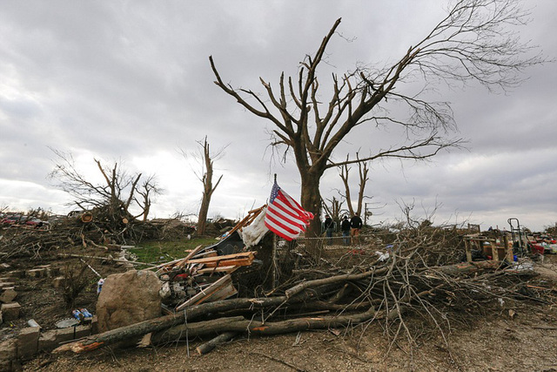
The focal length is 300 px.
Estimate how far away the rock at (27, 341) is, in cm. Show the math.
Edges: (28, 327), (28, 359)
True size ≈ 38.8 cm
Apparent size = 359 - 327 = 32 px
Depth = focal length · true size / apparent size = 300 · 38.8 / 32 = 363.8 cm
